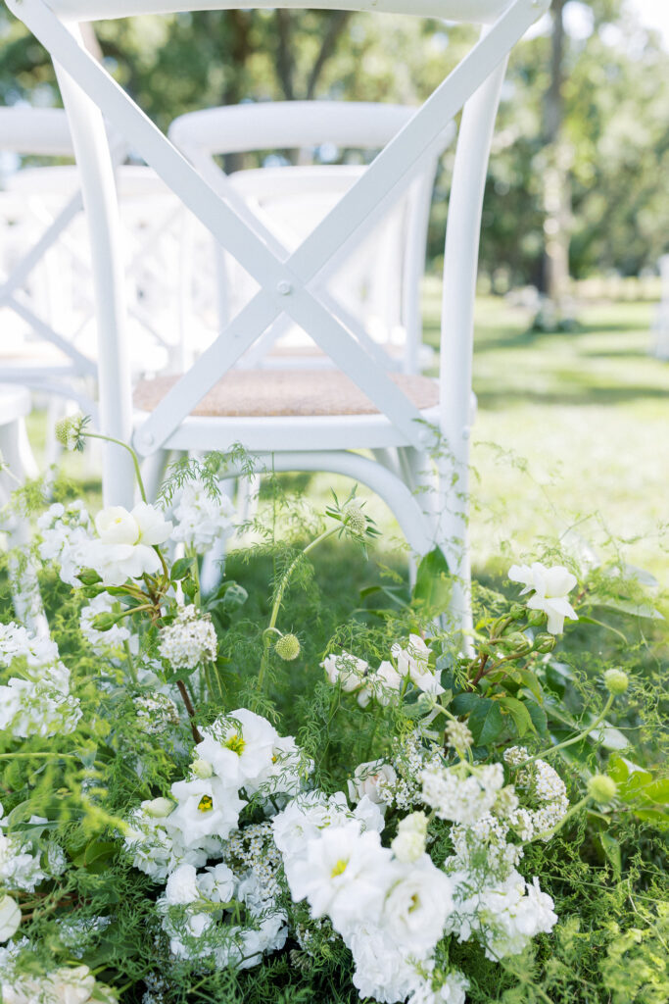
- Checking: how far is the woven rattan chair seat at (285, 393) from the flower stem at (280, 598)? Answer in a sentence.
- distance from the woven rattan chair seat at (285, 393) to the flower stem at (280, 598) is roughly 32 cm
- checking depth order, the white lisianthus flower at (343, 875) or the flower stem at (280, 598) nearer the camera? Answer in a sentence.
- The nearer to the camera, of the white lisianthus flower at (343, 875) and the flower stem at (280, 598), is the white lisianthus flower.
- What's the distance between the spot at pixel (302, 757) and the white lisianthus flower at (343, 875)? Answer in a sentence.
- A string stretched from the spot at pixel (302, 757) to the white lisianthus flower at (343, 875) would measure 18 cm.
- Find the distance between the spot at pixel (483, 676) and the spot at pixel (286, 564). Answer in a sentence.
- The spot at pixel (483, 676) and the spot at pixel (286, 564) are 21 cm apart.
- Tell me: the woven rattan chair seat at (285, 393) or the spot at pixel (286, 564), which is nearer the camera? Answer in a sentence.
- Comparing the woven rattan chair seat at (285, 393) and the spot at pixel (286, 564), the smaller distance from the camera belongs to the spot at pixel (286, 564).
